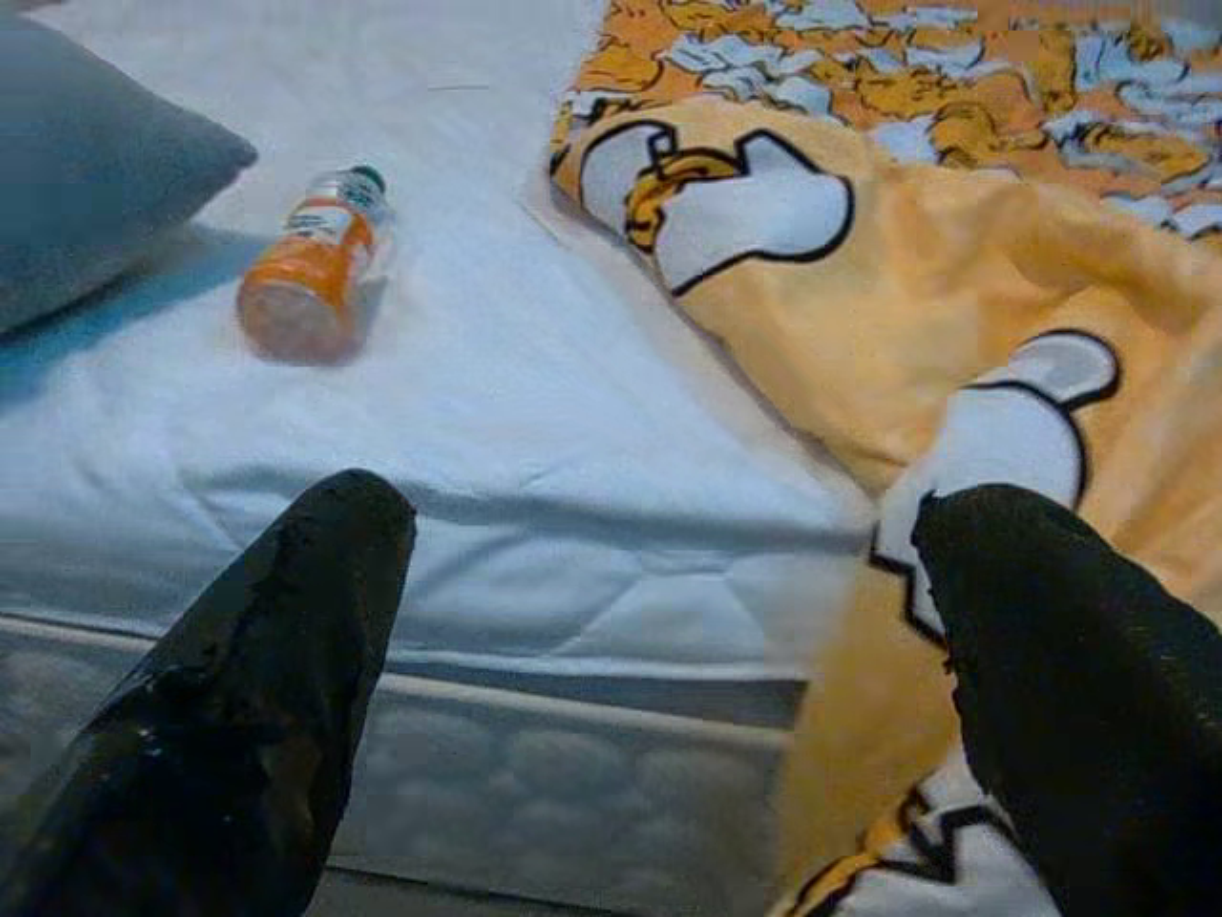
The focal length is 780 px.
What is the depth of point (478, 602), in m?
0.358
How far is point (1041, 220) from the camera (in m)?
0.386
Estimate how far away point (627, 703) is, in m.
0.369
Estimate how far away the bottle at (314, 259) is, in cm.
43.3
